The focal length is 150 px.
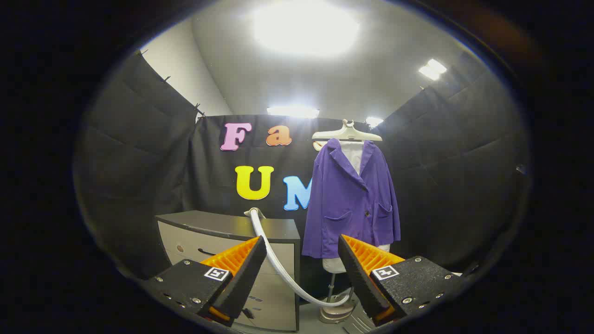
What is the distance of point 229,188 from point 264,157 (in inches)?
15.93

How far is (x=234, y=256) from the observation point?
0.099 m

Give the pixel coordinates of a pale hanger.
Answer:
[346,133]

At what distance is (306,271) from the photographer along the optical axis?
0.831 meters

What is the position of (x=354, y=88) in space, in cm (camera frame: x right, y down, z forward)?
(95.7, -171.7, 217.2)

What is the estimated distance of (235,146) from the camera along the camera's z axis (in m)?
1.177

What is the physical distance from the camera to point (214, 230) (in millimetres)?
368

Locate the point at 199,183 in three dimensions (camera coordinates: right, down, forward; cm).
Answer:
(-78.7, 9.7, 100.0)

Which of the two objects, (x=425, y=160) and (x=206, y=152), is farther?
(x=206, y=152)

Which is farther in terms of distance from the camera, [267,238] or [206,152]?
[206,152]

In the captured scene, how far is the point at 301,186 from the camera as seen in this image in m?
1.189

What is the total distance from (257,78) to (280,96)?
0.701 m

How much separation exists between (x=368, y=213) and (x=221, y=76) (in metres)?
2.479

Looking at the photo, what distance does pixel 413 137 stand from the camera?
87.1 centimetres

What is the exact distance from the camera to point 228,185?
107.9cm

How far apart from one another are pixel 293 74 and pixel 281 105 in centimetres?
95.3

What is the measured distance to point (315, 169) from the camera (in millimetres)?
671

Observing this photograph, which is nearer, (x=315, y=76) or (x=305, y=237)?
(x=305, y=237)
